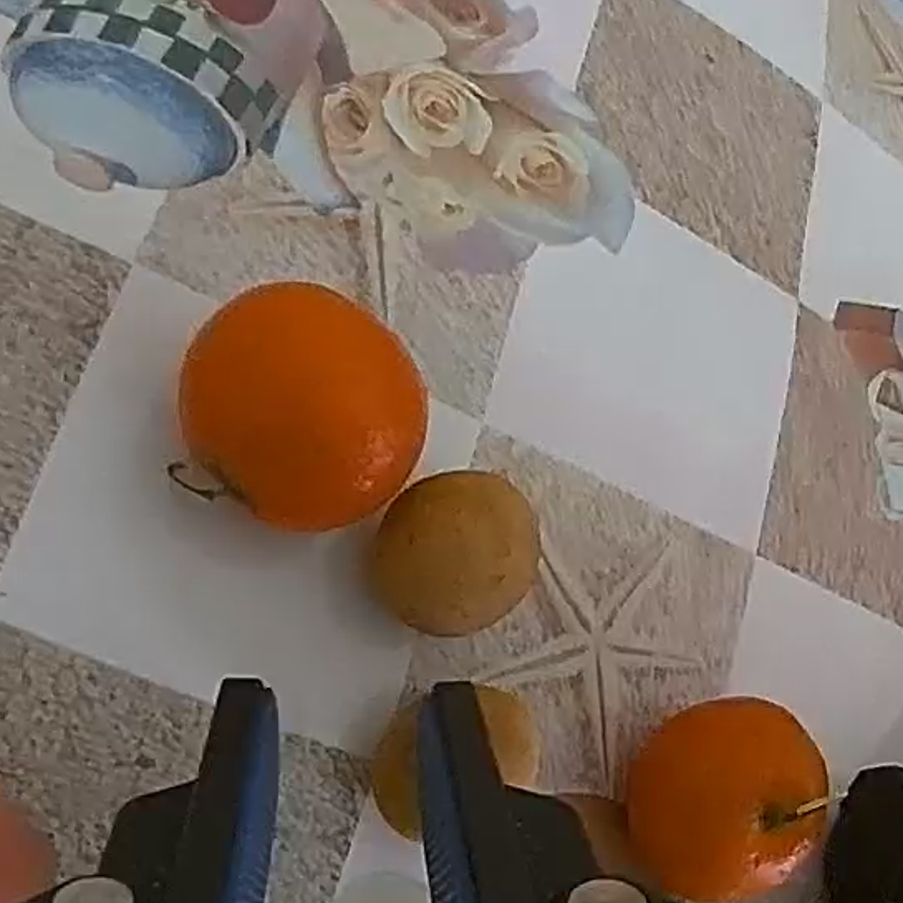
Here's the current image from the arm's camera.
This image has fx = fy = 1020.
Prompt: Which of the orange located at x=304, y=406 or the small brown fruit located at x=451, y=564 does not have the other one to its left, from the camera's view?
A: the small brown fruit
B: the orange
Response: B

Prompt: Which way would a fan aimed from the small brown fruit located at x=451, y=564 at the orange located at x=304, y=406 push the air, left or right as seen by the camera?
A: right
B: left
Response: B

